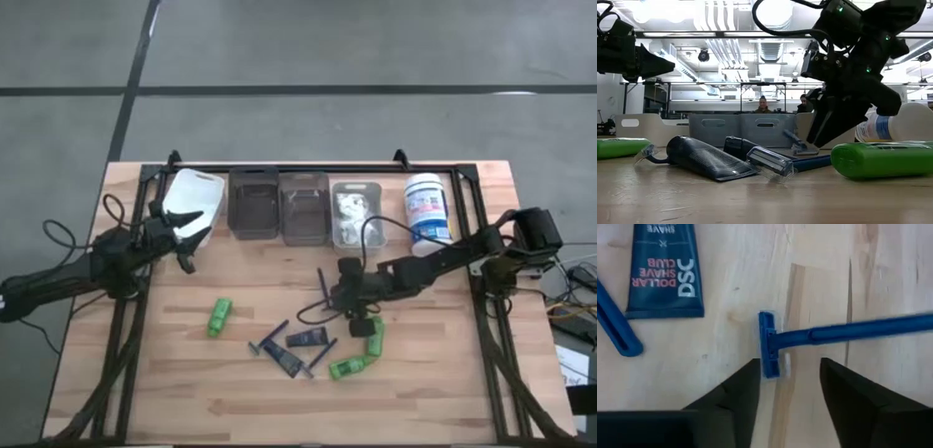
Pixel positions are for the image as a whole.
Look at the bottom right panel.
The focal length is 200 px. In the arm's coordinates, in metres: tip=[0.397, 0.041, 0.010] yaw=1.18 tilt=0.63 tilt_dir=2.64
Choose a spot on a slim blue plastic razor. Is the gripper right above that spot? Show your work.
Slim blue plastic razor: pixel (838, 334)
Spot straight below the gripper: (789, 372)
Offset right in the image ≈ 0.022 m
Offset up in the image ≈ 0.017 m
Image right, in the arm's axes = (cos(yaw), sin(yaw)) = (cos(1.18), sin(1.18)) = (0.381, 0.925)
Image up, in the arm's axes = (-sin(yaw), cos(yaw)) = (-0.925, 0.381)
Move = offset right * image right + offset up * image up = 0.022 * (0.381, 0.925) + 0.017 * (-0.925, 0.381) = (-0.007, 0.027) m
Goal = tip + move = (0.397, 0.041) + (-0.007, 0.027) = (0.390, 0.068) m
Distance to move = sqrt((-0.007)^2 + 0.027^2) = 0.028 m
Lined up (within 0.02 m)? 0.028 >= 0.02, so no
